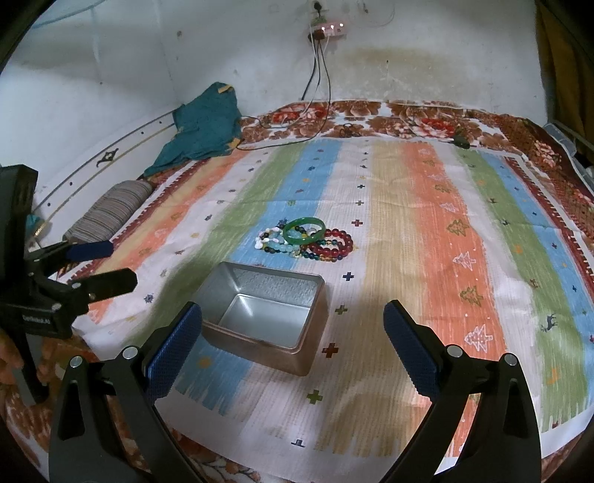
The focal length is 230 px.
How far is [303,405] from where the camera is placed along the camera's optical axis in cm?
18.3

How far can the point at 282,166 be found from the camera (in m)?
0.63

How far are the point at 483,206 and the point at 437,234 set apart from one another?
0.17m

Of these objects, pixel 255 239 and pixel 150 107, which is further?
pixel 150 107

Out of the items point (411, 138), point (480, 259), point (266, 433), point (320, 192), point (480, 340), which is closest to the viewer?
point (266, 433)

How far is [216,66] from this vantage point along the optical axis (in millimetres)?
912

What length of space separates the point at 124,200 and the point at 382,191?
31.84 inches

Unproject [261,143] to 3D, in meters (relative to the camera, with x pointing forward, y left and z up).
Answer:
(0.833, 0.138, 0.392)

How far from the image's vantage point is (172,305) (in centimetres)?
31.8

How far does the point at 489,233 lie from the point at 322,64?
960 millimetres

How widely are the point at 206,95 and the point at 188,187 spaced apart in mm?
730

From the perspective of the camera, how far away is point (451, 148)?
1.859ft

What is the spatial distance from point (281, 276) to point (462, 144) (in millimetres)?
760

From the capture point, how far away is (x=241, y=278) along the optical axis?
29.3cm

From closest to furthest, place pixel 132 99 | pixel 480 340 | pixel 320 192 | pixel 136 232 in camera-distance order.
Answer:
pixel 480 340
pixel 320 192
pixel 136 232
pixel 132 99

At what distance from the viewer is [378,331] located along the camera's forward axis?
0.24 m

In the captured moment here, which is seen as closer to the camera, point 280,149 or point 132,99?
point 280,149

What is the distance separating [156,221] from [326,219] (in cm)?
46.5

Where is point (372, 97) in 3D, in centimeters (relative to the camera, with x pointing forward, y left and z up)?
(83.9, -34.1, 65.5)

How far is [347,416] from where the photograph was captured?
167mm

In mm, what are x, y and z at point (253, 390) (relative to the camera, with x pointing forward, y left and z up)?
(203, 45, -156)

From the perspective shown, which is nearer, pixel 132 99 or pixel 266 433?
pixel 266 433

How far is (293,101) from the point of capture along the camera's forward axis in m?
0.97
